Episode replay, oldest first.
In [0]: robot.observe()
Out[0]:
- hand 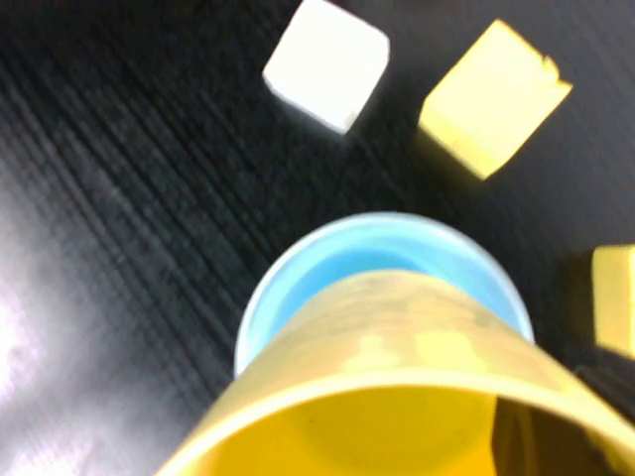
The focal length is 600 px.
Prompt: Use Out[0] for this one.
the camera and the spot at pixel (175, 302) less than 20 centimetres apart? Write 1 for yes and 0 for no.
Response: 0

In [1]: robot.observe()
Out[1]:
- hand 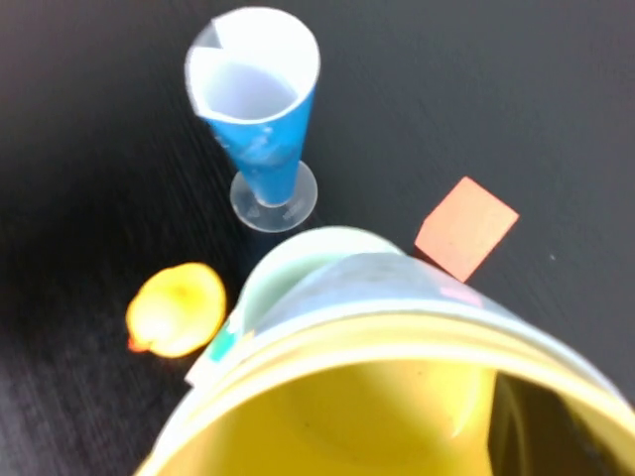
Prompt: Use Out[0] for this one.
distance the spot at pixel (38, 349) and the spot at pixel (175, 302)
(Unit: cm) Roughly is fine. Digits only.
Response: 6

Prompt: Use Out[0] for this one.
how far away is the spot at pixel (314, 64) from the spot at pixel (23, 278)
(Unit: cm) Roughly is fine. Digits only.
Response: 15

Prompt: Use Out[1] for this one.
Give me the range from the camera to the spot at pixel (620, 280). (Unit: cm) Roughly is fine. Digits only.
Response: 34

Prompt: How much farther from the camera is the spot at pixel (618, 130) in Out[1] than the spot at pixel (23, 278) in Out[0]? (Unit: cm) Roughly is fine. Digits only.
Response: 12

